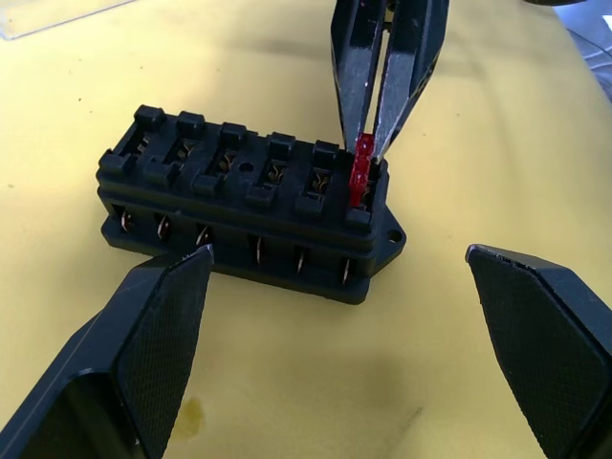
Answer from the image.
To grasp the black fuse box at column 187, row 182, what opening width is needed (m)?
around 0.048 metres

